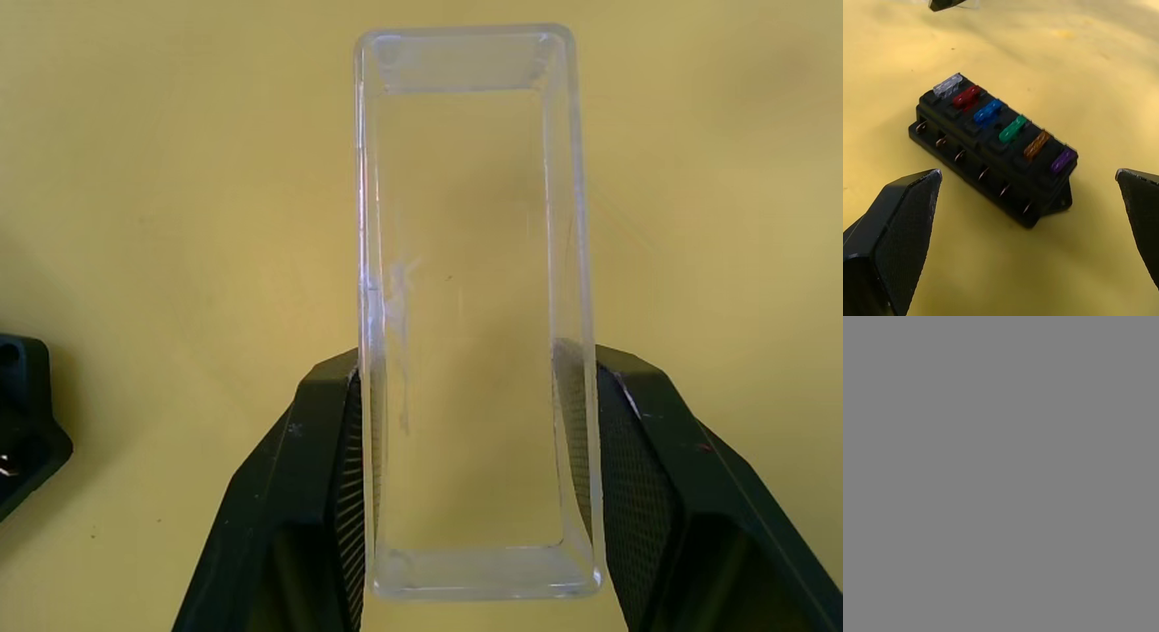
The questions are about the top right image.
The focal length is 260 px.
Q1. Please tell me whether pixel column 940, row 107 or pixel column 979, row 18 is farther from the camera.
[A] pixel column 979, row 18 [B] pixel column 940, row 107
A1. A

Q2. Please tell me whether pixel column 929, row 97 or pixel column 1088, row 85 is farther from the camera.
[A] pixel column 929, row 97 [B] pixel column 1088, row 85
A2. B

Q3. Please tell me whether pixel column 1088, row 24 or pixel column 984, row 255 is farther from the camera.
[A] pixel column 984, row 255 [B] pixel column 1088, row 24
A3. B

Q4. Less than 60 millimetres between the lens and the fuse box seen at column 996, row 146?
[A] Yes [B] No
A4. B

